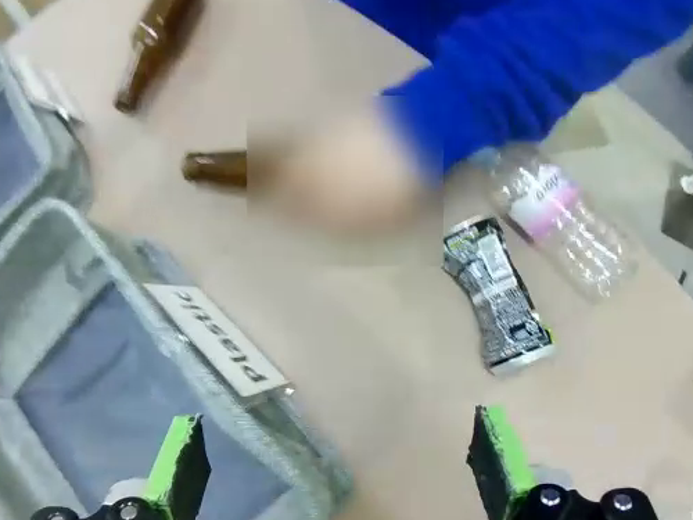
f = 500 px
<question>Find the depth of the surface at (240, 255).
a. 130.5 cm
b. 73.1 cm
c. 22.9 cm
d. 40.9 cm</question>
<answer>d.</answer>
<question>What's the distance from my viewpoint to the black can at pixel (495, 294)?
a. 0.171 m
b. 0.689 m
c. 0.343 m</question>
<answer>c.</answer>
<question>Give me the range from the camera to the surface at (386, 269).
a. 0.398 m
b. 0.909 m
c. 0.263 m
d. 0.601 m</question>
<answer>a.</answer>
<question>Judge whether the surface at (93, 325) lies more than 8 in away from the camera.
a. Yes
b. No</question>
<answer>a.</answer>
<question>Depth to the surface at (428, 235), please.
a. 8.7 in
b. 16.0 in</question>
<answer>b.</answer>
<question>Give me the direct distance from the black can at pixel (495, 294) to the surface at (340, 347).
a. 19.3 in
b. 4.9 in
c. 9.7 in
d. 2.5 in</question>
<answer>b.</answer>
